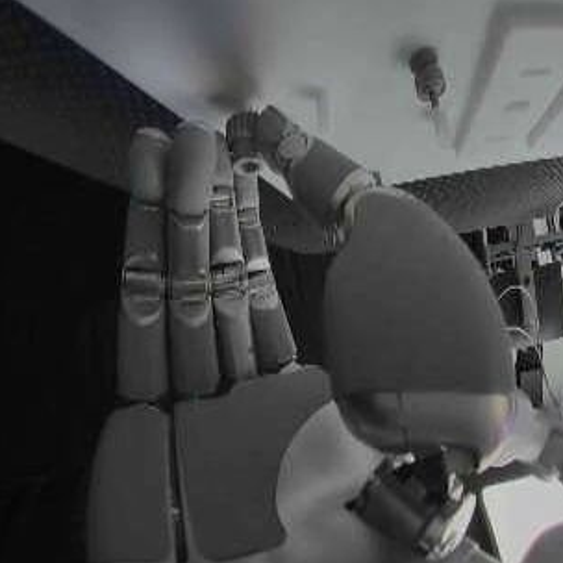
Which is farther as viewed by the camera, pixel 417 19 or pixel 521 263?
pixel 521 263

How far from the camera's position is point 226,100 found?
4.45 inches

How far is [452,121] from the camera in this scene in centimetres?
12.1

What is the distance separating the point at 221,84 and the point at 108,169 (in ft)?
0.484

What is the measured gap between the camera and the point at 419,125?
0.130 m

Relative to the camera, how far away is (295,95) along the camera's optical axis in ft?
0.364

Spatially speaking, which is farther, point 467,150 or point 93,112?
point 467,150

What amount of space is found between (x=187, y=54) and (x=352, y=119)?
96mm

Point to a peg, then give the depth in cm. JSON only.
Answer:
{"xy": [426, 67], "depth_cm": 7.7}

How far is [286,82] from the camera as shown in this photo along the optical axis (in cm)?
10.2

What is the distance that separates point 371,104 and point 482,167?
15.9 centimetres

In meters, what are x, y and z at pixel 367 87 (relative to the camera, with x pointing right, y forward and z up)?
(0.043, 0.103, 0.077)

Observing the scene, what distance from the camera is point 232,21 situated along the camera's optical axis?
0.070m

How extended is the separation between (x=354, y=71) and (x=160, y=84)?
95 mm

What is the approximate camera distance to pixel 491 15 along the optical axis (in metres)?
0.050

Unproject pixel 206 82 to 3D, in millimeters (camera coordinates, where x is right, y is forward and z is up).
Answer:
(-37, 99, 74)

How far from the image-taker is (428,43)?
0.072 m
